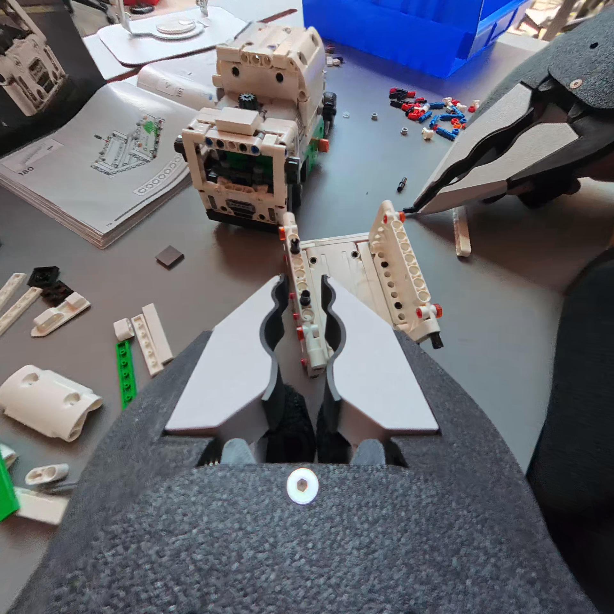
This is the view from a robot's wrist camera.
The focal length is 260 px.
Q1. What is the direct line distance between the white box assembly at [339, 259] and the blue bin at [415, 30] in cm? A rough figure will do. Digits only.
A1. 39

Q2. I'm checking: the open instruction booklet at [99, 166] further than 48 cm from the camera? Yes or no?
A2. no

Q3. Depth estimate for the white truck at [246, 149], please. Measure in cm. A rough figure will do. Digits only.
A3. 17

